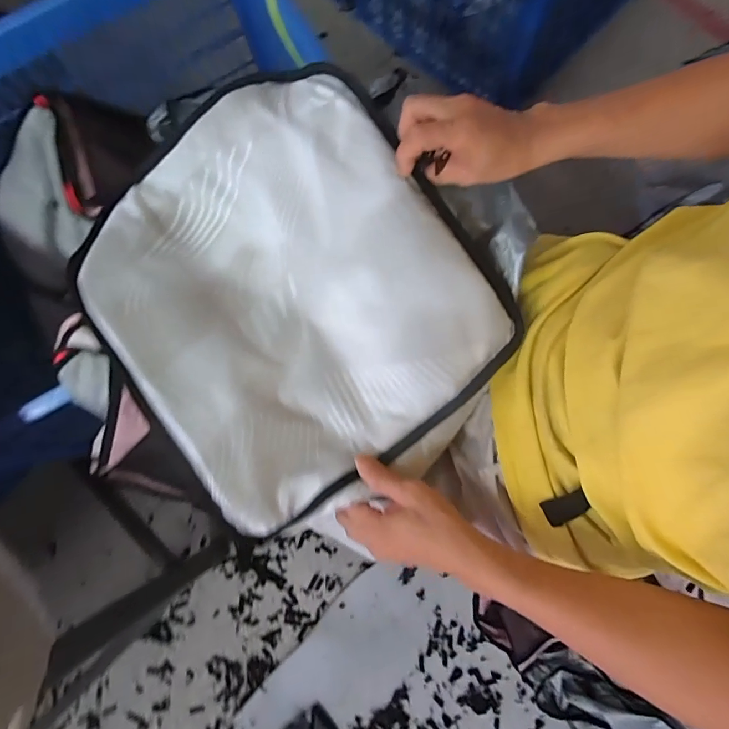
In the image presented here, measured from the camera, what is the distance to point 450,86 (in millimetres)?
1258

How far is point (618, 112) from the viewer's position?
1.261 ft

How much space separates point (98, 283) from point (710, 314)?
0.49 metres

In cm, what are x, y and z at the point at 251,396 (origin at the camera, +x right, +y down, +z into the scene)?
(-11.0, 3.0, 44.1)

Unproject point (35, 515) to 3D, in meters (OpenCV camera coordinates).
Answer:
(-0.796, 0.364, 1.132)

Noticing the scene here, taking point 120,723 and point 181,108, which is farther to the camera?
point 120,723

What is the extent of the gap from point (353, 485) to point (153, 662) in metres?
1.00

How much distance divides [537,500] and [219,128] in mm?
490

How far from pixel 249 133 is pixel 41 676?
0.60m

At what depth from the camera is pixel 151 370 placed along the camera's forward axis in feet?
1.35

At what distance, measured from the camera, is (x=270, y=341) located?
458 mm

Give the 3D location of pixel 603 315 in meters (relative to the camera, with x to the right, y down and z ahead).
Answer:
(0.215, -0.045, 0.386)

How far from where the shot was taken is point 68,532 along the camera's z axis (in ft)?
3.79

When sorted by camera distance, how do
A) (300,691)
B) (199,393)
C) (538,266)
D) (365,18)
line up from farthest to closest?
(365,18) → (300,691) → (538,266) → (199,393)

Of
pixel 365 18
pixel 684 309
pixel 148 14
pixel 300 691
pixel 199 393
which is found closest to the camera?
pixel 684 309

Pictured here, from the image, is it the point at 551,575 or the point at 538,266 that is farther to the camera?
the point at 538,266

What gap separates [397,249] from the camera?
0.42 meters

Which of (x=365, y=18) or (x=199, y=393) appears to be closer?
(x=199, y=393)

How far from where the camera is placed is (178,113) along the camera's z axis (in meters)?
0.93

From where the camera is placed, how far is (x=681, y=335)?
299mm

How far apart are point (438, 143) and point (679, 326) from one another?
0.787ft

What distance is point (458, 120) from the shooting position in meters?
0.37

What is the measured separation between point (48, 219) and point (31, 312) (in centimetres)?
19.5
